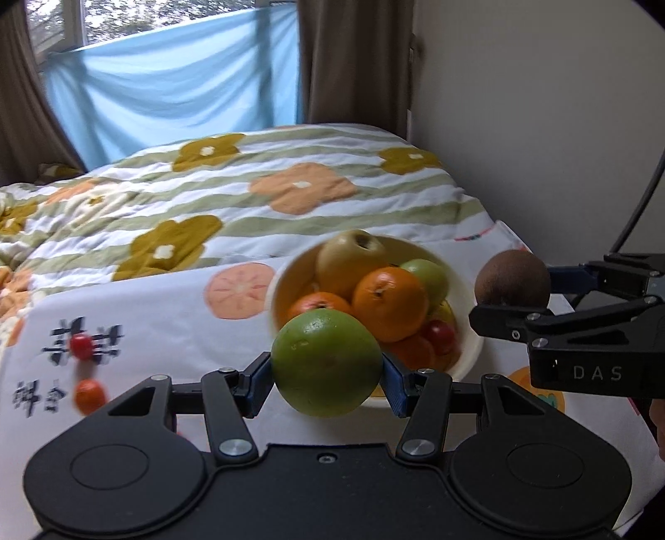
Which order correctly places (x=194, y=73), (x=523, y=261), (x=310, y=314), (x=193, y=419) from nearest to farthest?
(x=310, y=314), (x=523, y=261), (x=193, y=419), (x=194, y=73)

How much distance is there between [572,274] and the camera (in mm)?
153

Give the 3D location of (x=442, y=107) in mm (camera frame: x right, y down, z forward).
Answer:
(464, -731, 1033)

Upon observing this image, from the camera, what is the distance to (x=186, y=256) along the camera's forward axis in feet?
2.16

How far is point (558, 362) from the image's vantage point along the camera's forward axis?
0.287 ft

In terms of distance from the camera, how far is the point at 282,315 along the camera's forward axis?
0.28 m

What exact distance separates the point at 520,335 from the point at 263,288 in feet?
0.86

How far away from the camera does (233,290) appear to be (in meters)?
0.33

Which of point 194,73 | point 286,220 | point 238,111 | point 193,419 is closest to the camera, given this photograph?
point 193,419

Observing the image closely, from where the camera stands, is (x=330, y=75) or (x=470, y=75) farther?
(x=330, y=75)

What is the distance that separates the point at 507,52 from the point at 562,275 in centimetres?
93.0

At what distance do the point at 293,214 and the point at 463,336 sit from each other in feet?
1.86

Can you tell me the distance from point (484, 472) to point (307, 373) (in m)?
0.08

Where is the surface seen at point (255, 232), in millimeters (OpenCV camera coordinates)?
(-162, -128, 685)

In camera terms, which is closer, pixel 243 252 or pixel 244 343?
pixel 244 343

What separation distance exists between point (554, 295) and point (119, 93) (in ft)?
5.73

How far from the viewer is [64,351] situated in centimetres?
25.8

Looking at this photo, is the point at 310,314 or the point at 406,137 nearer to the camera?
the point at 310,314

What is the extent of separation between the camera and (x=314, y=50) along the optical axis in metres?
1.05

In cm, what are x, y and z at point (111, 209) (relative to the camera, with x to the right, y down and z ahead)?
(-68.7, -25.1, 78.9)

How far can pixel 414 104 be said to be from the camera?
120.8 cm

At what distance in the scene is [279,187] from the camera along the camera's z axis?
0.82 meters

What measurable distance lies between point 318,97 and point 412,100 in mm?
437
